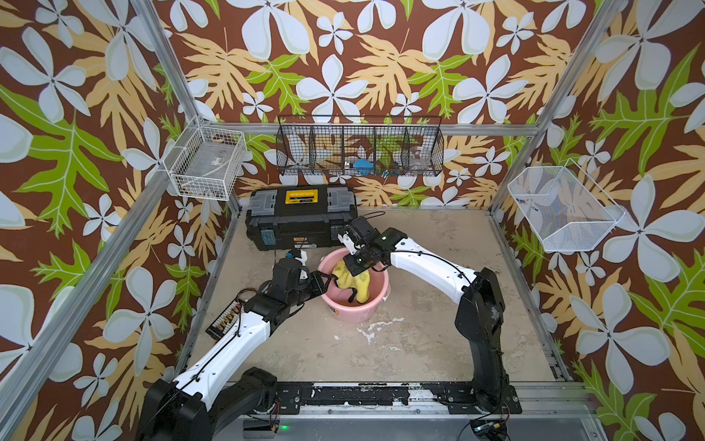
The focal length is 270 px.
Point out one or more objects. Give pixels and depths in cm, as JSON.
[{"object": "black plastic toolbox", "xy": [295, 215], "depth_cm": 96.6}, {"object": "black base rail", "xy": [283, 398], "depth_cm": 75.2}, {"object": "blue object in black basket", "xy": [364, 166], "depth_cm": 96.3}]
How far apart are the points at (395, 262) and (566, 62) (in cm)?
82.3
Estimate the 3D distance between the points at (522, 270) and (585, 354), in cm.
36.6
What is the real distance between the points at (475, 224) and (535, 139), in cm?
39.5
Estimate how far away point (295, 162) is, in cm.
108.9
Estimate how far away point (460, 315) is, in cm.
52.5
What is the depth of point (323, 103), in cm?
89.8
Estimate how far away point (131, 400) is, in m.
0.663
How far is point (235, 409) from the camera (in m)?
0.548
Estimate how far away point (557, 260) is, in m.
0.876
